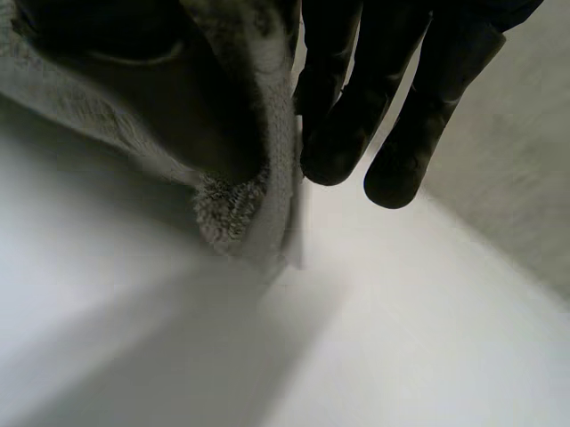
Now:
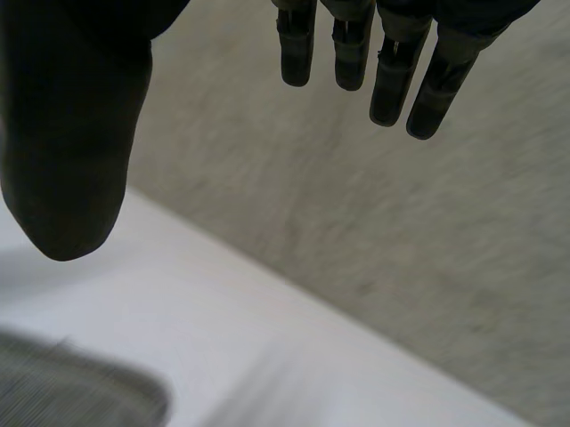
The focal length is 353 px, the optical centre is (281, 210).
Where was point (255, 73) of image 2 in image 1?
out of view
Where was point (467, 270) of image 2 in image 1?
out of view
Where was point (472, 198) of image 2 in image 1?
out of view
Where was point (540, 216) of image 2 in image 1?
out of view
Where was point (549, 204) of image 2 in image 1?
out of view
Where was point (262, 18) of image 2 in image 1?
out of view
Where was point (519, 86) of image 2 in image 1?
out of view
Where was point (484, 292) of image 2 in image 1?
out of view
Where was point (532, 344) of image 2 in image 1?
out of view
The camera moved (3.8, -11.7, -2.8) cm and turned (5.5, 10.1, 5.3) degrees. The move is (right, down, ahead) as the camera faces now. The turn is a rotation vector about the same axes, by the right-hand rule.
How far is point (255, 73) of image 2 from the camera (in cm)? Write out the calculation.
Match in image 1: out of view, so can't triangulate
Estimated depth ≈ 68.1 cm
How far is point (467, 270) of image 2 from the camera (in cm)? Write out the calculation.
Match in image 1: out of view, so can't triangulate
Estimated depth ≈ 62.4 cm
